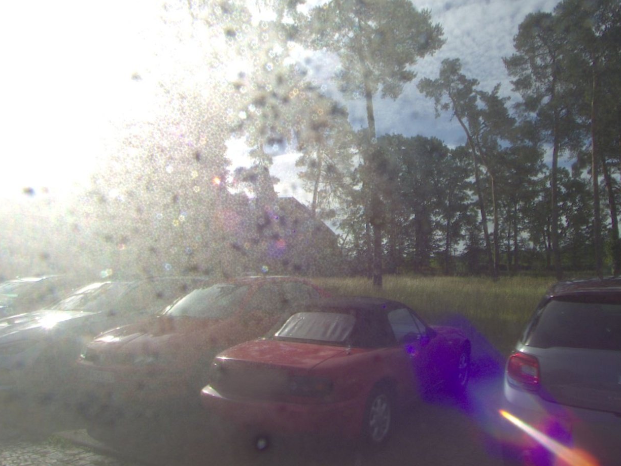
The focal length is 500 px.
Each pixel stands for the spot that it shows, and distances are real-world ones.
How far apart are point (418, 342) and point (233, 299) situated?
3524 millimetres

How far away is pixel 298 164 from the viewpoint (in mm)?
59512

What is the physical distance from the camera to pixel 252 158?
55.5ft

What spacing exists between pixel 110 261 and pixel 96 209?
57.9 meters

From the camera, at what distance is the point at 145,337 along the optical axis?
5683 mm

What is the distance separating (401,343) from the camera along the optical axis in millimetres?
4757

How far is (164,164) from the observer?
13.8 m

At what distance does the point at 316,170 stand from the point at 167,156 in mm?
43489

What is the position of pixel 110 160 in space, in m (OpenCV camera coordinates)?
(-5.19, -1.79, 13.38)

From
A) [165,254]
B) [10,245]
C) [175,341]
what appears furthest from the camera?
[10,245]

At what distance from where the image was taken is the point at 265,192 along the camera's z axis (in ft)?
54.9

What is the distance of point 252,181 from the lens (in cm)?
1586

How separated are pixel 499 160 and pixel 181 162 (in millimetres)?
41660

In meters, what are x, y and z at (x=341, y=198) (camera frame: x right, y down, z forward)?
(3.69, -4.01, 60.49)

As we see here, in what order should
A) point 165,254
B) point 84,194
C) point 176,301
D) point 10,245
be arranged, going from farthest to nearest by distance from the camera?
point 10,245 > point 165,254 > point 84,194 > point 176,301

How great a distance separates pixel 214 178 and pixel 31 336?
31.3 feet

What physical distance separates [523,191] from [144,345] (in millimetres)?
55801

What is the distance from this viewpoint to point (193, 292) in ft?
23.8

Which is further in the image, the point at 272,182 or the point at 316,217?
the point at 316,217

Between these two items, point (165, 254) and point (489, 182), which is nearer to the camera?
point (165, 254)

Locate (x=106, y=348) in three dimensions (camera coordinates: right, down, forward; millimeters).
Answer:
(-2273, 1238, 5600)

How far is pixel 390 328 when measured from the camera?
184 inches

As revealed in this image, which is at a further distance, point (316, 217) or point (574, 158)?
point (316, 217)
